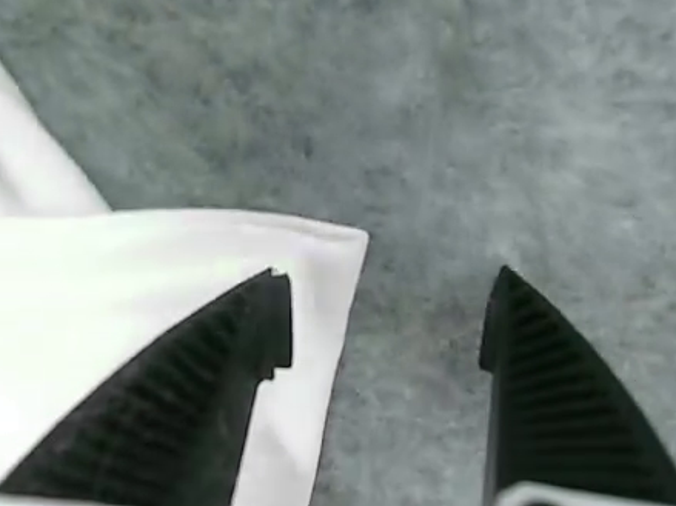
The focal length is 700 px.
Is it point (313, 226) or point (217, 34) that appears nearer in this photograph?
point (217, 34)

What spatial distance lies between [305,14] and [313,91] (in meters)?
0.01

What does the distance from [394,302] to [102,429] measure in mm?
65

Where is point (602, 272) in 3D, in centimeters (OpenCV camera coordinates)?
(4.9, 0.4, 13.0)

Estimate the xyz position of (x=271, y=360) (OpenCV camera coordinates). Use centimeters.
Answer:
(-1.2, 1.9, 12.6)

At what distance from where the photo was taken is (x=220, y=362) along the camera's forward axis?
0.351 feet

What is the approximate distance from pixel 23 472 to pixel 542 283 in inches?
3.63

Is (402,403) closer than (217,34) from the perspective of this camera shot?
No

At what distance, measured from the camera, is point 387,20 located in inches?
4.16

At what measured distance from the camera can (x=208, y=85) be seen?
115 mm

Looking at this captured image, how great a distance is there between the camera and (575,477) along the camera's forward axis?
8.4 cm

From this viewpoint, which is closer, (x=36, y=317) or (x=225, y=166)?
(x=225, y=166)

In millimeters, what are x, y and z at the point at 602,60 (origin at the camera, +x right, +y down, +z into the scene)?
(41, -29, 106)

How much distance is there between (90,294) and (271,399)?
0.05 meters

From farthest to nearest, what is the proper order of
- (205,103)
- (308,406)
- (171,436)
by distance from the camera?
(308,406) > (205,103) > (171,436)

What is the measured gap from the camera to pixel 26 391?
16.9 centimetres

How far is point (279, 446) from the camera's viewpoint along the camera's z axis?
17.1cm

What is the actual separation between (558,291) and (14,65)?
0.11 metres

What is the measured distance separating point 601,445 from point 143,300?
9.4 cm

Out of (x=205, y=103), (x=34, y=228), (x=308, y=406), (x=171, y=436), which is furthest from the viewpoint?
(x=308, y=406)

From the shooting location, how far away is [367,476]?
0.572 ft

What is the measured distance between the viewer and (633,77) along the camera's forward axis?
0.11 meters

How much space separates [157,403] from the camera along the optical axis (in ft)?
0.32
